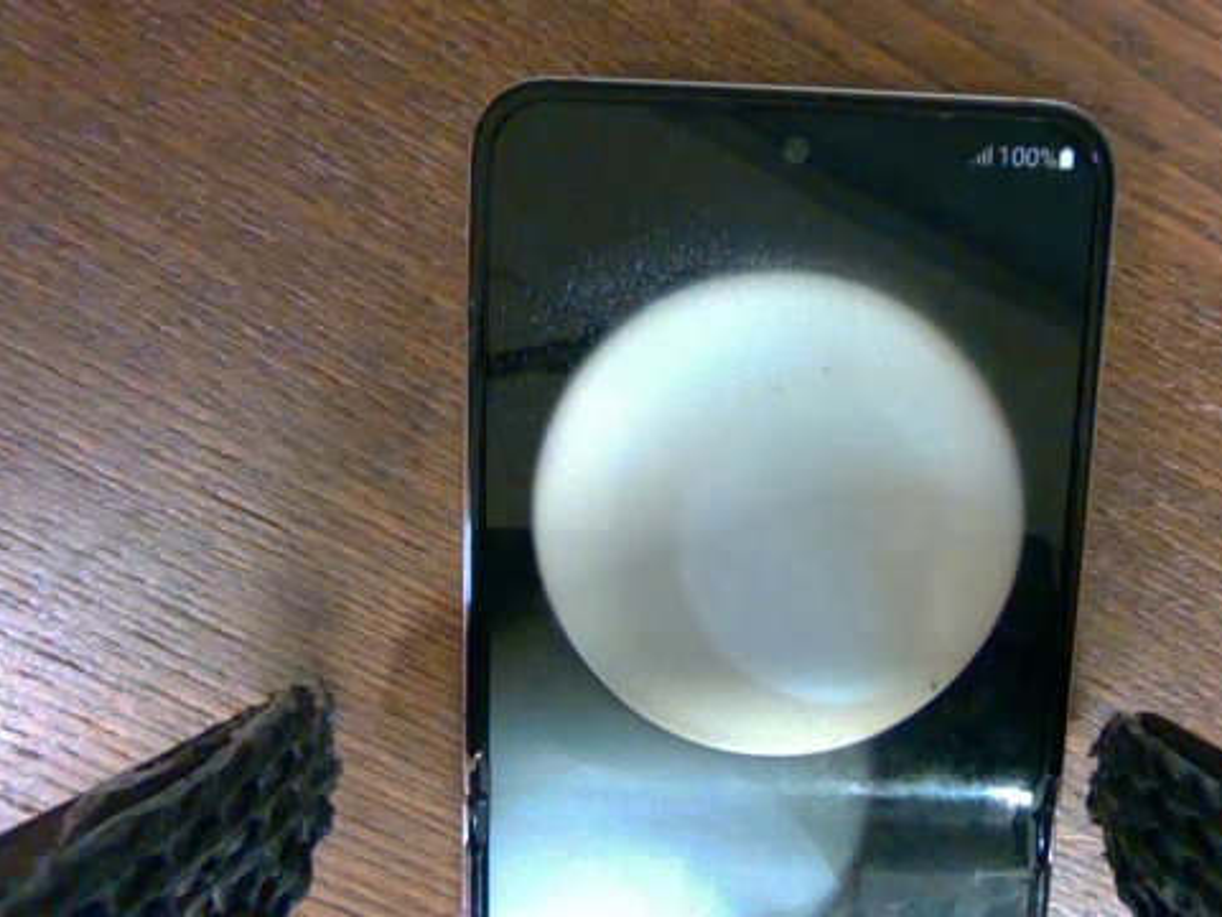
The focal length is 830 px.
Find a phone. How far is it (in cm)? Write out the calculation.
Location: (790, 268)
Endpoints: (469, 497), (1082, 507)
Size in the image = sqrt((1082 - 469)**2 + (507 - 497)**2) = 613 px
Actual size ~ 7.7 cm
Depth = focal length * actual size / size in the image = 830 * 7.7 / 613 = 10.4 cm
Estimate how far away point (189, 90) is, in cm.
10.3
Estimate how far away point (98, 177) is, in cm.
10.4
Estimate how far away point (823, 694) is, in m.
0.10
